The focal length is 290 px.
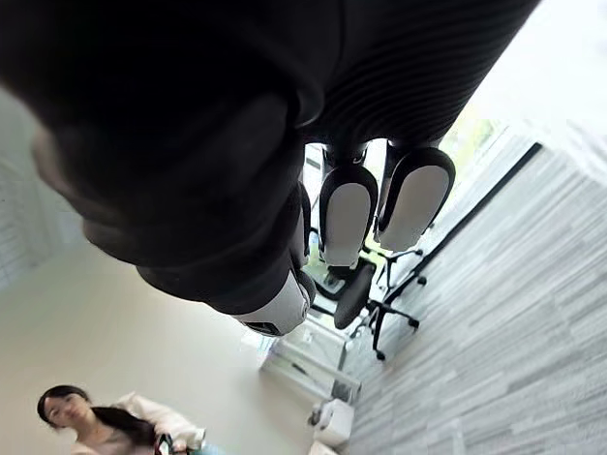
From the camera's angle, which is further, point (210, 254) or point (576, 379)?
point (576, 379)

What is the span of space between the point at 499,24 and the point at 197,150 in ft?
0.205

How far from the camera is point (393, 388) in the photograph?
1.585m

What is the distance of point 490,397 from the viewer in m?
0.966

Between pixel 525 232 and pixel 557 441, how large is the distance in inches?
32.50

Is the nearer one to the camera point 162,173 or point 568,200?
point 162,173

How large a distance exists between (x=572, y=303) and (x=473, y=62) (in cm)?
116.3

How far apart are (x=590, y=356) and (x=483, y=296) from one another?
55.2 centimetres

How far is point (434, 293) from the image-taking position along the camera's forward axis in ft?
5.706

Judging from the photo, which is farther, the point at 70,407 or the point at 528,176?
the point at 528,176

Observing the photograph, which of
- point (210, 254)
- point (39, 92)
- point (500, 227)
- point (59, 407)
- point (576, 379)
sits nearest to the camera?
point (39, 92)

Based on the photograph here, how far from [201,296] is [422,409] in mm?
1525

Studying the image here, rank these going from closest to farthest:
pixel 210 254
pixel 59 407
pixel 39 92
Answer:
pixel 39 92
pixel 210 254
pixel 59 407

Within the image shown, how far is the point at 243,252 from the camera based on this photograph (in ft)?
0.246

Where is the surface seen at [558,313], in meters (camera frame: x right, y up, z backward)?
(0.797, -0.269, -0.910)

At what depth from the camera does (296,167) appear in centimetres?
7.2

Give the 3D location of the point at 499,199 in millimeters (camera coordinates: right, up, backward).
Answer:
(1064, 148, -1614)

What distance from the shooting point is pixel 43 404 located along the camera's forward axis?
3.526 feet

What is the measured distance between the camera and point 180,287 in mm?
77

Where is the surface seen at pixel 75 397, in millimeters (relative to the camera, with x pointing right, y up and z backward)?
(-922, -689, -1113)

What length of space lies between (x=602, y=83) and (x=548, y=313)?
94.0 centimetres

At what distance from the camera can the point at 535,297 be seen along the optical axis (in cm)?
102.0

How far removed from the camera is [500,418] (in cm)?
88.7
